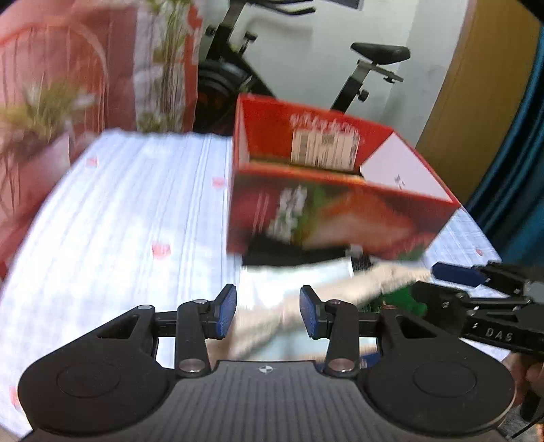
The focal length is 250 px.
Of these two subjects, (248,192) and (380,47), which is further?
(380,47)

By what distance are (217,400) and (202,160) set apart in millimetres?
454

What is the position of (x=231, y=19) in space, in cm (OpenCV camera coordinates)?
(-14.7, -85.8, 76.4)

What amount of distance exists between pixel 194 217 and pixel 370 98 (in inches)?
48.46

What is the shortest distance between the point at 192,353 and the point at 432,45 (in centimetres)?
121.0

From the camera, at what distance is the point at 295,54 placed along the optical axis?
1055mm

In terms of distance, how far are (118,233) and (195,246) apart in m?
0.112

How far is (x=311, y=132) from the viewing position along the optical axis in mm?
428

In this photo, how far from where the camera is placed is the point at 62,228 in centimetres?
28.1

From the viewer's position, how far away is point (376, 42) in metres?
0.926

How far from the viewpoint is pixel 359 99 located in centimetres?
92.6

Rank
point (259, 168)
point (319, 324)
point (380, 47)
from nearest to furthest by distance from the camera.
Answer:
1. point (319, 324)
2. point (259, 168)
3. point (380, 47)

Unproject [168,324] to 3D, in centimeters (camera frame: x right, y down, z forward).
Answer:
(-3.8, 3.7, 8.9)

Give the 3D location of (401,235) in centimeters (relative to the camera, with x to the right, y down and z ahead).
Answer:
(18.1, 0.7, 31.1)

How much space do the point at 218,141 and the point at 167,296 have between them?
373 mm

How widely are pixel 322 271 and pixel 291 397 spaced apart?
9.84 inches

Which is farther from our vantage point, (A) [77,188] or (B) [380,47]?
(B) [380,47]

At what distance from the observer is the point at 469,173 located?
697 millimetres

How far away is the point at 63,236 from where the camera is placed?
10.77 inches

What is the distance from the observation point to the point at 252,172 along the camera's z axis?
22.9 centimetres

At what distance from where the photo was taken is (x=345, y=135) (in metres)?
0.435

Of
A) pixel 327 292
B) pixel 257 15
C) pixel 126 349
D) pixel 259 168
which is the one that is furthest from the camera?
pixel 257 15

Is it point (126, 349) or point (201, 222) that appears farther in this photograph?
point (201, 222)
